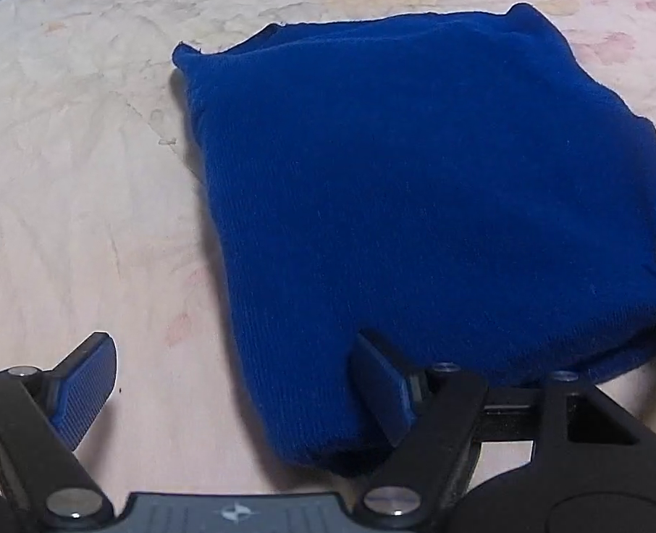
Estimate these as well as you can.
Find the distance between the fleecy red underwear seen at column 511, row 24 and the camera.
fleecy red underwear not visible
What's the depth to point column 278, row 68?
approx. 10.2 inches
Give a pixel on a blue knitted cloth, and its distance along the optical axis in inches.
column 423, row 195, 7.6 inches
